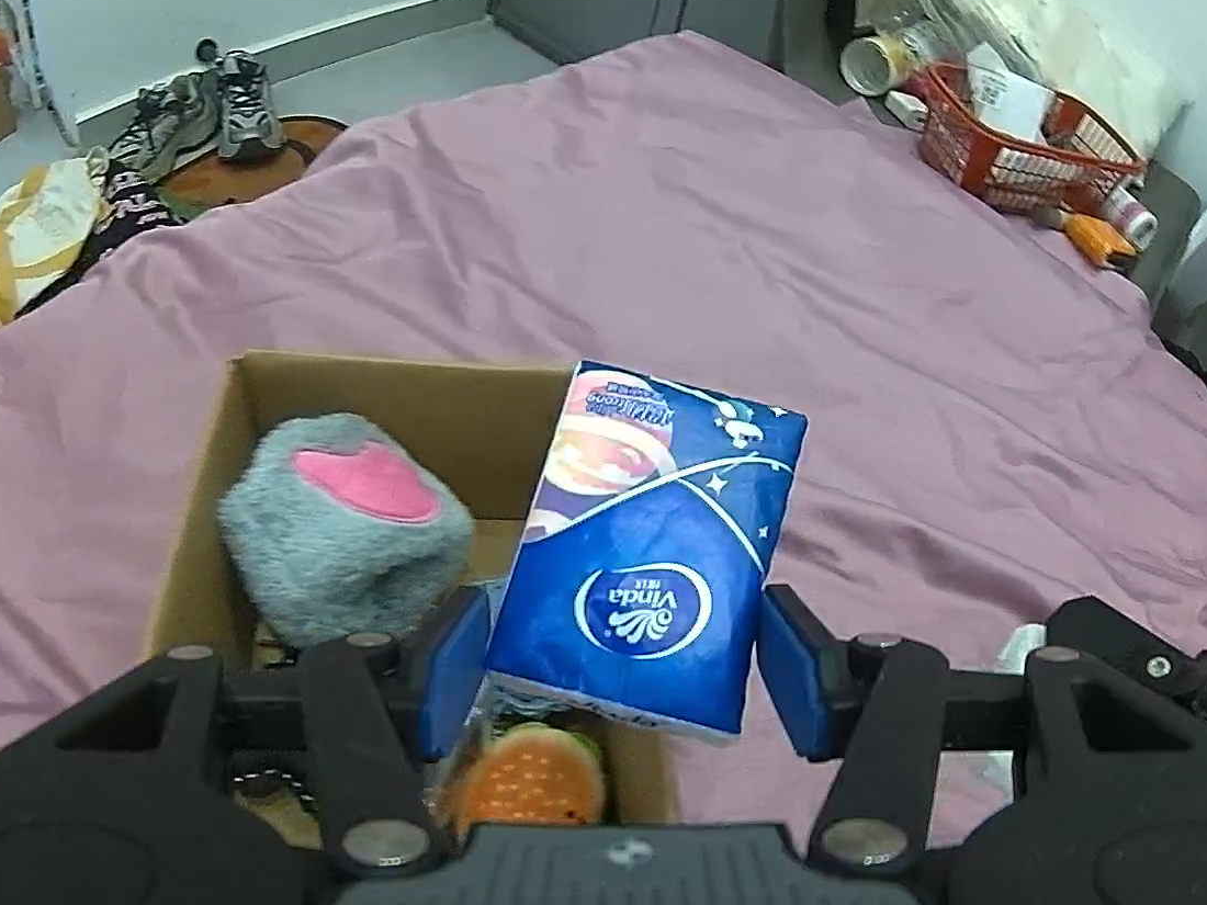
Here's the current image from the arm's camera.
To place the blue Vinda tissue pack at the cardboard box @ <196, 544>, the robot would have to move it horizontally to the left in the image.
from the camera's view, the orange burger-like toy is, relative to the cardboard box @ <196, 544>, on the right.
Sliding the cardboard box @ <196, 544> over to the orange burger-like toy would move it in the image in this vertical direction: down.
Looking at the image, the orange burger-like toy is positioned relative to the blue Vinda tissue pack in this vertical direction: down.
